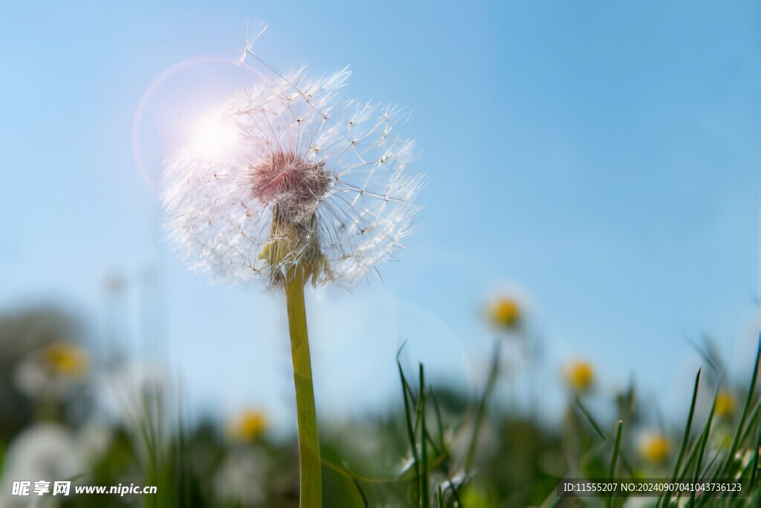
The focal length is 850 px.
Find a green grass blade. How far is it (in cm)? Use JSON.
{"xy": [483, 407], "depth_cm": 22.2}
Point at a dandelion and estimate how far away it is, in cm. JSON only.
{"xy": [52, 371], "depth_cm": 33.9}
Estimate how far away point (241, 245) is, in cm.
26.5
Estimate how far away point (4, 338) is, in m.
0.350
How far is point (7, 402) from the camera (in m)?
0.354
